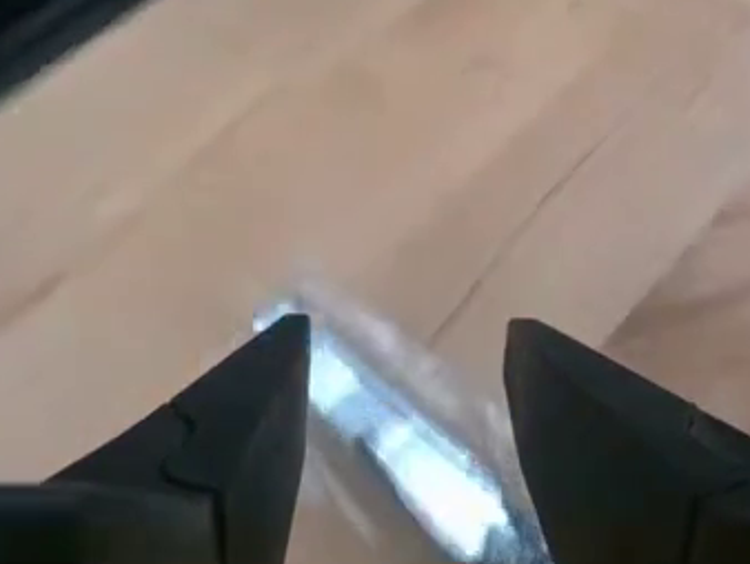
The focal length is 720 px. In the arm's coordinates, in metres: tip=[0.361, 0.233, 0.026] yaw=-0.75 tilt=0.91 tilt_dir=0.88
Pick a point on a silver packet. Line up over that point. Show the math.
Silver packet: at (413, 438)
Spot straight below the gripper: (424, 413)
Offset right in the picture: about -0.002 m
Offset up in the picture: about -0.005 m
Picture right, in the arm's axes = (cos(yaw), sin(yaw)) = (cos(-0.75), sin(-0.75)) = (0.732, -0.682)
Picture up, in the arm's axes = (-sin(yaw), cos(yaw)) = (0.682, 0.732)
Move = offset right * picture right + offset up * picture up = -0.002 * (0.732, -0.682) + (-0.005) * (0.682, 0.732) = (-0.005, -0.002) m
New position = tip + move = (0.361, 0.233) + (-0.005, -0.002) = (0.356, 0.231) m
Distance to move = sqrt((-0.005)^2 + (-0.002)^2) = 0.005 m
Lined up to begin with (within 0.02 m)? 0.005 < 0.02, so yes
